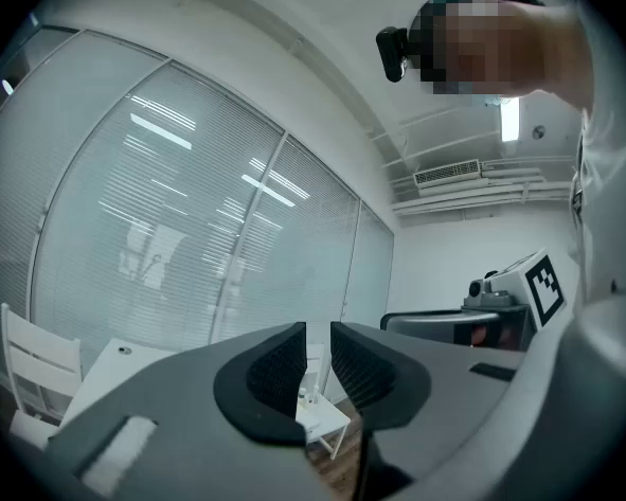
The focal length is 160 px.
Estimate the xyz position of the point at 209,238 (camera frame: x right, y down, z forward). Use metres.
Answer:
(-0.572, -0.062, 0.792)

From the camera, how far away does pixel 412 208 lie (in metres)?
2.25

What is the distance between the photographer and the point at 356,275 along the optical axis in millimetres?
1666

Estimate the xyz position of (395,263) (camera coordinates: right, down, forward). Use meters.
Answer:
(1.316, 0.208, 2.377)

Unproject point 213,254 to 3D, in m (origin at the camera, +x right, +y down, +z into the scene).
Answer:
(-0.553, 0.026, 0.807)

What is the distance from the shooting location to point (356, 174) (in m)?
1.74

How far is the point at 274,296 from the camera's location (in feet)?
3.42

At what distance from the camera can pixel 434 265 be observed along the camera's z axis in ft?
6.64

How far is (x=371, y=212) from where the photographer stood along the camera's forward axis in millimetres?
1948

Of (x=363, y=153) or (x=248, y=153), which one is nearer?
(x=248, y=153)

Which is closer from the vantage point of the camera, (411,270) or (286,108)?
(286,108)

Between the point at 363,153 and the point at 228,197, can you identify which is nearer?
the point at 228,197

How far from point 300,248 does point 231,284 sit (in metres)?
0.55

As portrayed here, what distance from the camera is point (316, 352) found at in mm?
1208

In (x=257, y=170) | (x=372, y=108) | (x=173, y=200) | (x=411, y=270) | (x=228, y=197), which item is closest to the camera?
(x=173, y=200)

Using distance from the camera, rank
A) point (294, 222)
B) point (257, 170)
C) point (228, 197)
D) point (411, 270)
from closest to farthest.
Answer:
point (228, 197), point (257, 170), point (294, 222), point (411, 270)

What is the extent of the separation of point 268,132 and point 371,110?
1.65m

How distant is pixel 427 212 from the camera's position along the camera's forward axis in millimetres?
2338

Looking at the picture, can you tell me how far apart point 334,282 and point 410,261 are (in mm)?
1564

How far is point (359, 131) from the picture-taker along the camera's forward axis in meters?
1.88

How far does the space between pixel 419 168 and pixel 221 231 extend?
2.92m

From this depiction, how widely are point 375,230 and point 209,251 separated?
186.3cm

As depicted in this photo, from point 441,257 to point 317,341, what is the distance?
211.3 centimetres
